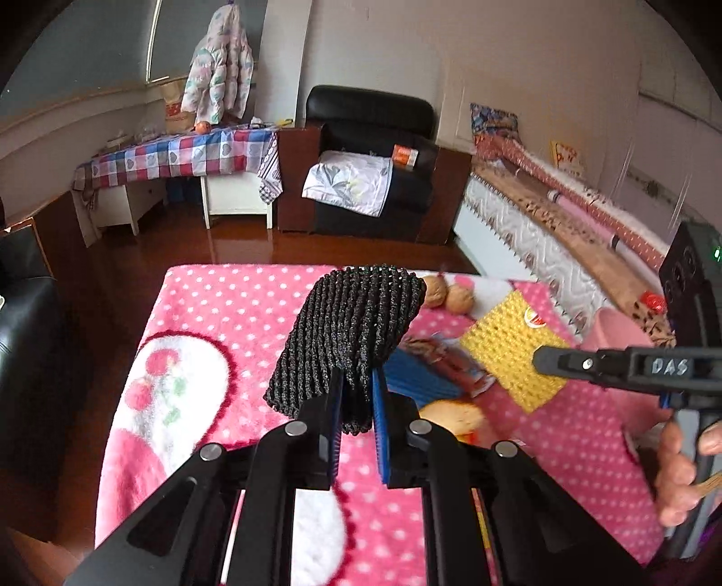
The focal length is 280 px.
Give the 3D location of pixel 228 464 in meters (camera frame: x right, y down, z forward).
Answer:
(-0.037, 0.045, 0.063)

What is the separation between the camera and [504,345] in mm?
168

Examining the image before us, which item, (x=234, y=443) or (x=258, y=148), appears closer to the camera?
(x=234, y=443)

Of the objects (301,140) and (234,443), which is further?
(301,140)

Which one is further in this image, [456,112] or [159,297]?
[456,112]

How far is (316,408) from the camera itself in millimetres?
91

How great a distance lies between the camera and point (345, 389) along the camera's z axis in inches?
4.59

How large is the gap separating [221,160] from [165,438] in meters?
1.275

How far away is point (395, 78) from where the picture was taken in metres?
1.358

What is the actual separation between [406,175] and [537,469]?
4.502ft

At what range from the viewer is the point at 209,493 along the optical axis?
0.047 meters

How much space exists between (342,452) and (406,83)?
200.6 cm

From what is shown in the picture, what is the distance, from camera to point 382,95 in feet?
4.458

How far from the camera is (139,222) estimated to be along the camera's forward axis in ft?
4.306

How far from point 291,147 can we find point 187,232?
74.8 centimetres

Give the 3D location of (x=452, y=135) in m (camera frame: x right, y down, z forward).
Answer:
(0.622, -1.129, 1.524)

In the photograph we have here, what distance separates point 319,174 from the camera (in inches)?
44.10
